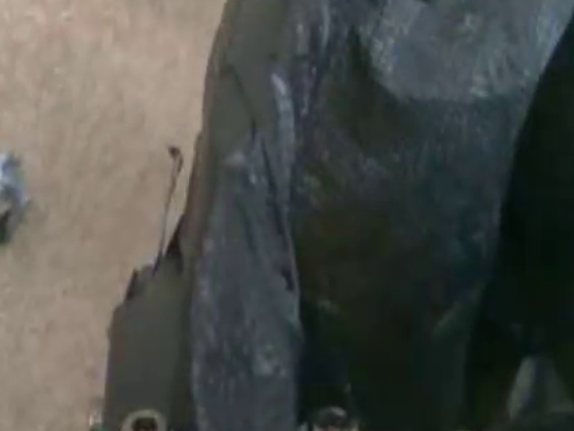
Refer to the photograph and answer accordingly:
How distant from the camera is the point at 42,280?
0.34 metres

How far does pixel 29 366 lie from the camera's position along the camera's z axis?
0.32m

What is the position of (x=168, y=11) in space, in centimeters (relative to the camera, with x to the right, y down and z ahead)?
(-8.3, -10.8, 44.8)

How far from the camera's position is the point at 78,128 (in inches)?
15.10

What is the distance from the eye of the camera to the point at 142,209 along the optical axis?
0.39 meters

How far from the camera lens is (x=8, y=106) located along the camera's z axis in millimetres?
363

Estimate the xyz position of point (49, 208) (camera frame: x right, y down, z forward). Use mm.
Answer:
(-137, -3, 355)

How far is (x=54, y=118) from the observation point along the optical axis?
14.85 inches

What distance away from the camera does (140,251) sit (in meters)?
0.37

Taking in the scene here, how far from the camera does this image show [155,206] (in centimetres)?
39.1

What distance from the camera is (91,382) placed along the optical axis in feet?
1.09
